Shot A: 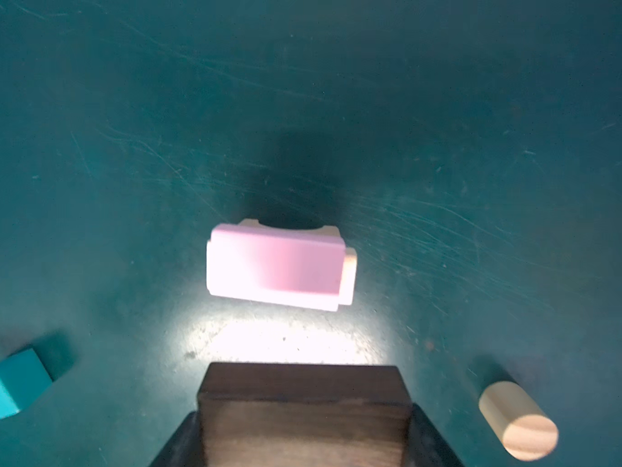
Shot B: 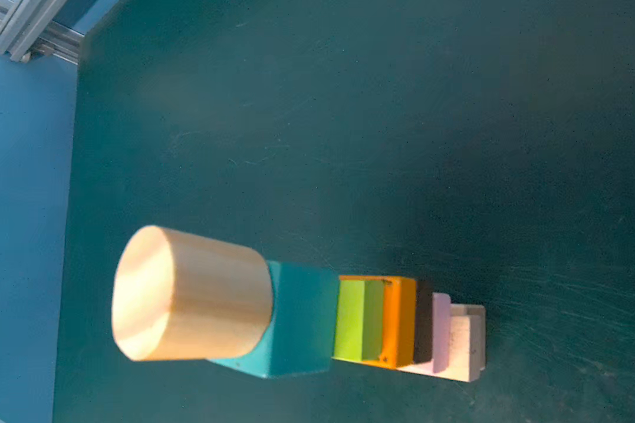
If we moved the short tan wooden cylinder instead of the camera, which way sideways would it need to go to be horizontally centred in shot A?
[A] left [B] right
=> [A]
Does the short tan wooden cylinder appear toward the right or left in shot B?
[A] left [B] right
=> [A]
